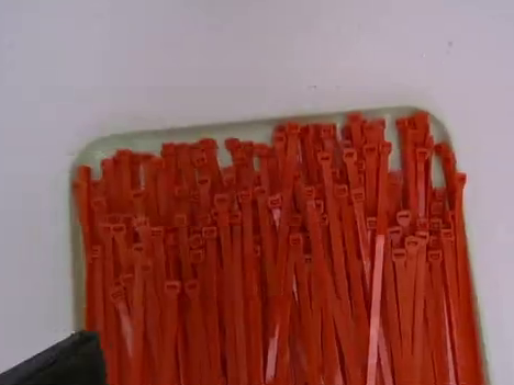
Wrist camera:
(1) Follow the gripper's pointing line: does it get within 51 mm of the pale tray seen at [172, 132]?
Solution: nope
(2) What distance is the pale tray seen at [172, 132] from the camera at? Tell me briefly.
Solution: 295 mm, roughly.
